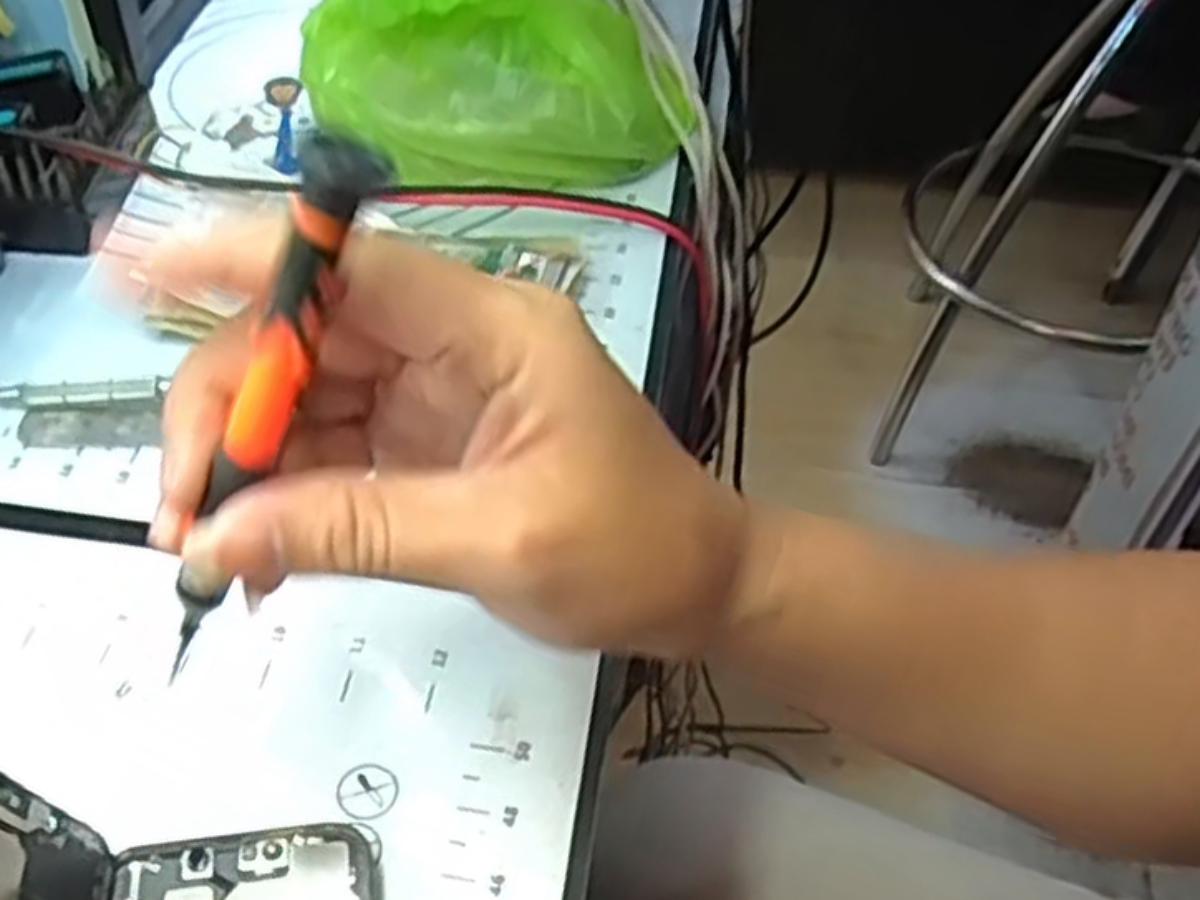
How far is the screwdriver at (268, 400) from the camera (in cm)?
23.5
